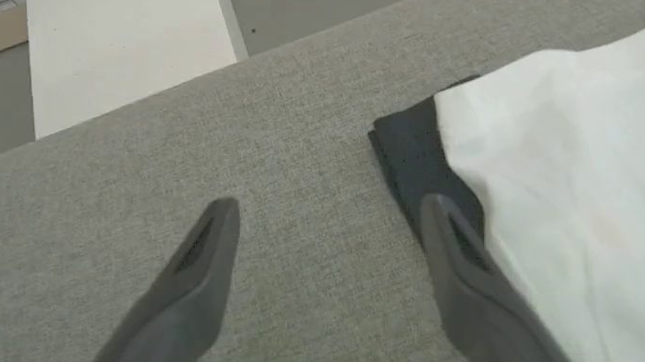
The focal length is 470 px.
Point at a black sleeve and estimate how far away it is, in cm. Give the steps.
Location: (407, 147)
Edge pixels: (392, 194), (451, 168)
Apparent size = sqrt((451 - 392)^2 + (194 - 168)^2) = 64 px
True size: about 2.2 cm
Distance = focal length * true size / apparent size = 470 * 2.2 / 64 = 16.2 cm
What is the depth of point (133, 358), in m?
0.07
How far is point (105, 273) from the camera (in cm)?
17.2
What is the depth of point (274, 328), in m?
0.15
